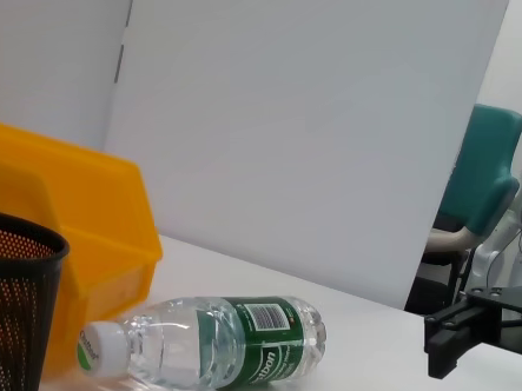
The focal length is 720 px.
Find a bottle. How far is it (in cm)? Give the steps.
Position in the image: (223, 344)
Edge pixels: (200, 298), (202, 387)
Size in the image = √((202 - 200)² + (387 - 298)²) = 89 px
Actual size ≈ 5.7 cm
Distance from the camera = focal length · actual size / size in the image = 720 · 5.7 / 89 = 46.1 cm
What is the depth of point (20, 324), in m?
0.31
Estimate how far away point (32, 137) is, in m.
0.53
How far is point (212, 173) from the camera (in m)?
0.84
